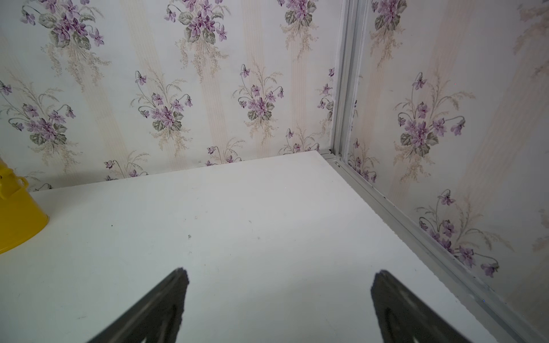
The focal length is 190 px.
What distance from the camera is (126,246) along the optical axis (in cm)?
28.1

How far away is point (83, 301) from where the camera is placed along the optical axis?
21.8 centimetres

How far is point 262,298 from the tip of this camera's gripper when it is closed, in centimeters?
14.6

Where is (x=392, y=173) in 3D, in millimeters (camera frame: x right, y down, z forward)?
(249, 6, 411)

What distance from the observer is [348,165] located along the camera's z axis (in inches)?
21.43

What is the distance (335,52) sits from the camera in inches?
19.31

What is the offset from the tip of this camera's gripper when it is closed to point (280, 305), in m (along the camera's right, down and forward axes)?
(0.004, 0.086, 0.114)

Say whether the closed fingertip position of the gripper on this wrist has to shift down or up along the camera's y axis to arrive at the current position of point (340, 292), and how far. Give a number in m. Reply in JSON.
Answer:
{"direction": "down", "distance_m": 0.078}

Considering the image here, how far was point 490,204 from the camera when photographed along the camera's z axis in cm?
26.1

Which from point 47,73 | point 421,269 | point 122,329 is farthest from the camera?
point 47,73

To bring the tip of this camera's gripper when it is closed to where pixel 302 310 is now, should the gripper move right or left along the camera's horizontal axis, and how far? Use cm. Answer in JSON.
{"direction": "right", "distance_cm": 2.8}

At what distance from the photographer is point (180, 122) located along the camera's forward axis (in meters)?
0.484

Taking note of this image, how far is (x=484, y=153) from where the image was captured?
0.859ft

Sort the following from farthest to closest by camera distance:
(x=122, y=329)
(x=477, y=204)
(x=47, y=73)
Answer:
(x=47, y=73) → (x=477, y=204) → (x=122, y=329)

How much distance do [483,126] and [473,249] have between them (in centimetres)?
16.5

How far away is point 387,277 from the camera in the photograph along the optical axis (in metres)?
0.086

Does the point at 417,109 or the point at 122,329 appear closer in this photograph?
the point at 122,329

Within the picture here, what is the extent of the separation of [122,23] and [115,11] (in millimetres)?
18

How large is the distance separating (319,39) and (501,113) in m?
0.372

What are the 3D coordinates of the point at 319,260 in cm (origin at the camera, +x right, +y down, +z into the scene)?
(5.8, 11.0, 25.2)

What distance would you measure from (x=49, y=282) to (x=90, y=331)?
0.106m

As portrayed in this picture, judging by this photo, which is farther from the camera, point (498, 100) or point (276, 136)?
point (276, 136)

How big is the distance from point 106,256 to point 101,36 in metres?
0.392

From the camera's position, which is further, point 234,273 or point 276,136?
point 276,136

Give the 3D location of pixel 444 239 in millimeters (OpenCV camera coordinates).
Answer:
(280, 106, 319)

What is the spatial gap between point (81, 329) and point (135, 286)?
51mm

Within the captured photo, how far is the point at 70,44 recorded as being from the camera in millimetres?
377
